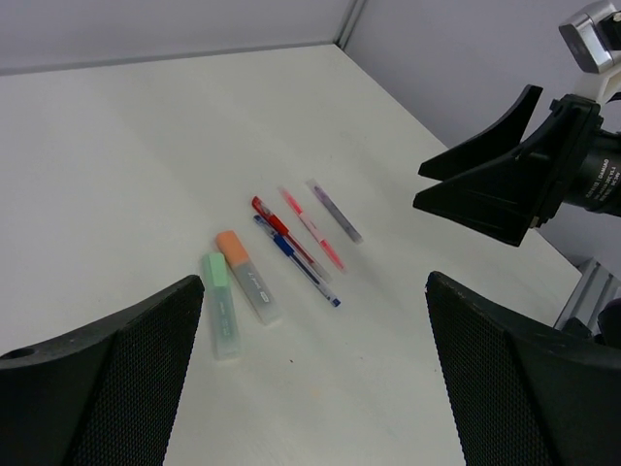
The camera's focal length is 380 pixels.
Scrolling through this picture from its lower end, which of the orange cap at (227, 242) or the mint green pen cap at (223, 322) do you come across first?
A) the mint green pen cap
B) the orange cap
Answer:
A
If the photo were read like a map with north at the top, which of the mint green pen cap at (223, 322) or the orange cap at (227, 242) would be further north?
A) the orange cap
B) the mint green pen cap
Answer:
A
